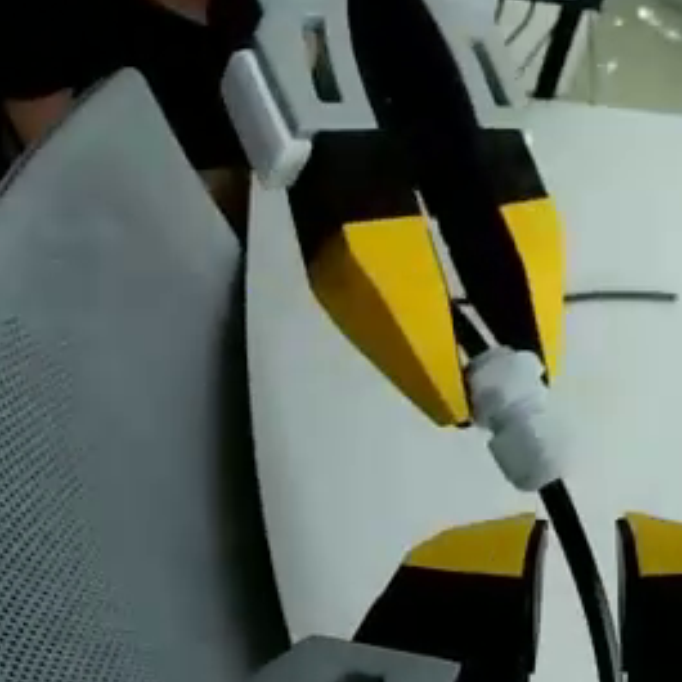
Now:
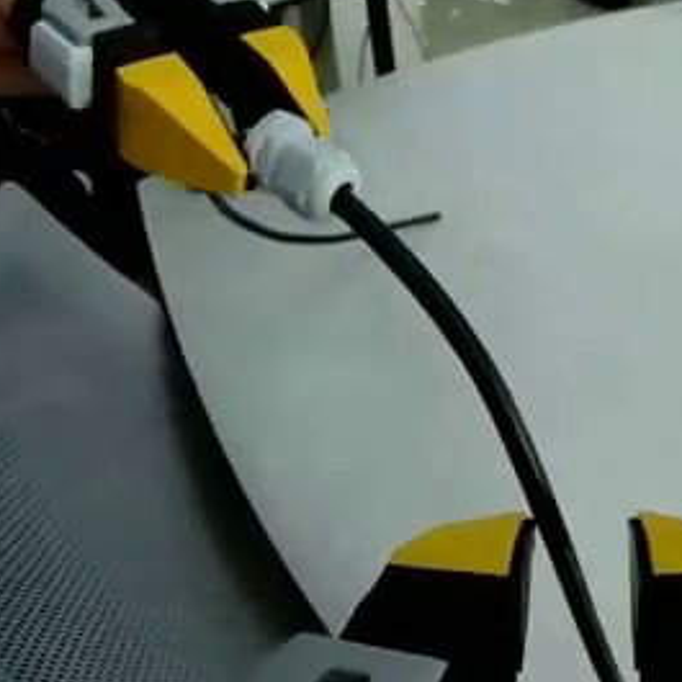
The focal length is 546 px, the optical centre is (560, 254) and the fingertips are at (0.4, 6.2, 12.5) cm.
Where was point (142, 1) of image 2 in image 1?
[390, 82]
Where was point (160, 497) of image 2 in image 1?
[178, 470]
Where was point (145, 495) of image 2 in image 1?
[164, 465]
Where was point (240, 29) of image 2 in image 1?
[501, 193]
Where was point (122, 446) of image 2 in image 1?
[157, 404]
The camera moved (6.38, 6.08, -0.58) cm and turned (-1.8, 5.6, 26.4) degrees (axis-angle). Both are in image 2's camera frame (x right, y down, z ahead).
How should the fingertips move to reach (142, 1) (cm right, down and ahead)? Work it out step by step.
Same point in image 1: (390, 82)
Lens distortion: too large to triangulate
Estimated depth ≈ 13.1 cm
Right of the camera ≈ -14.4 cm
Down from the camera ≈ -8.7 cm
From the fingertips = (right, down, depth) − fingertips = (-14.4, -8.7, 13.1) − (0.4, 6.2, 12.5) = (-14.8, -14.9, 0.6) cm
Between the fingers? no
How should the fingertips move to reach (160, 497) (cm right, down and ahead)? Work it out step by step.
Same point in image 1: (178, 470)
Lens distortion: too large to triangulate
Estimated depth ≈ 21.5 cm
Right of the camera ≈ -21.7 cm
Down from the camera ≈ 13.3 cm
From the fingertips = (right, down, depth) − fingertips = (-21.7, 13.3, 21.5) − (0.4, 6.2, 12.5) = (-22.1, 7.1, 9.0) cm
Between the fingers? no
